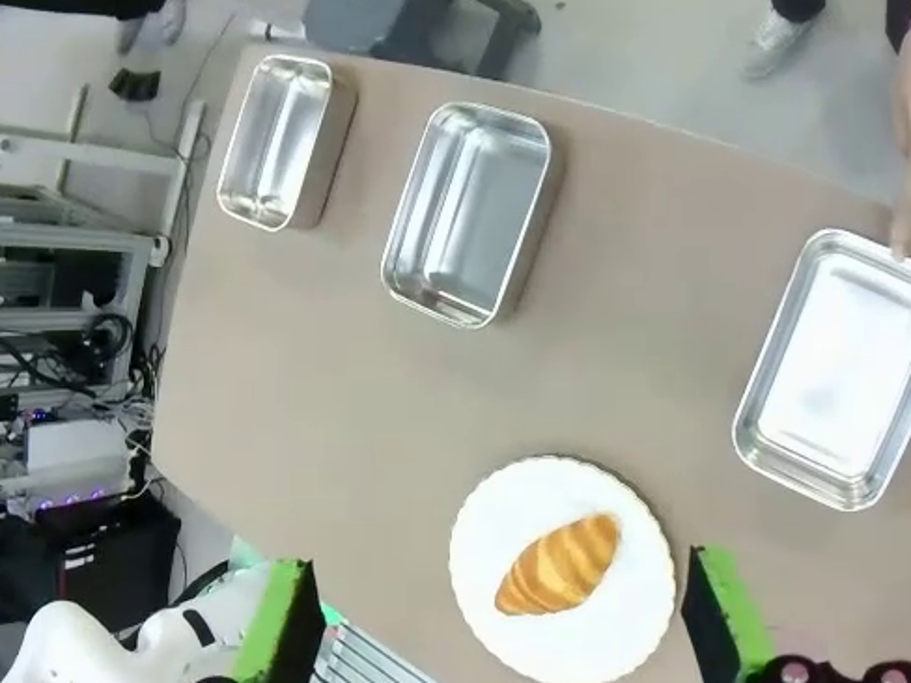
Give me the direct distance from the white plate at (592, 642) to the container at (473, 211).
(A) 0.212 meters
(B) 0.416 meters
B
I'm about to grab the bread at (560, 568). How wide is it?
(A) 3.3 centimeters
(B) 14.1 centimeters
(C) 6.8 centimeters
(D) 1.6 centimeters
C
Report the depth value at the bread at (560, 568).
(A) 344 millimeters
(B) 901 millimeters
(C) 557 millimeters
C
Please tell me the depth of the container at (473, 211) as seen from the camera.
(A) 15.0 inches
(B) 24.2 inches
B
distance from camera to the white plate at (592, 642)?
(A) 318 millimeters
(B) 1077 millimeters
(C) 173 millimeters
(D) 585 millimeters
D
